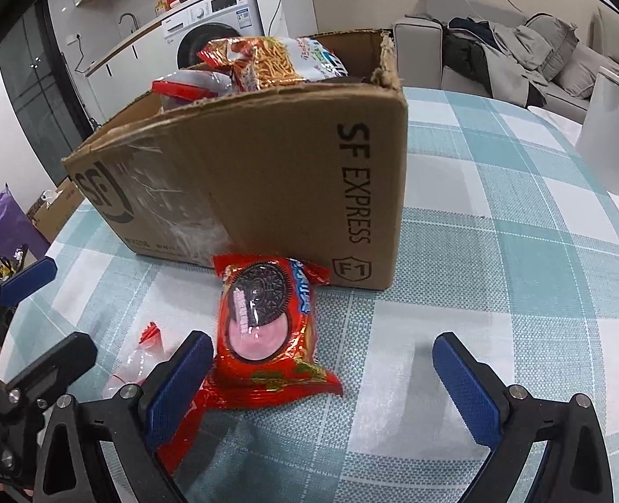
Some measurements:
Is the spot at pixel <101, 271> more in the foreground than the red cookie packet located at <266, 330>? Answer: no
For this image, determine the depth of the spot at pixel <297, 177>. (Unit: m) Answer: about 0.092 m
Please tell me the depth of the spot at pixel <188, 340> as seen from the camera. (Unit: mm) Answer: about 99 mm
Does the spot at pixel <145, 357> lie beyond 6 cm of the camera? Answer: yes
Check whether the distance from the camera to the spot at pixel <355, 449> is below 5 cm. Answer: no
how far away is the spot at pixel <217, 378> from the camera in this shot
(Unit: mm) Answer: about 111 mm
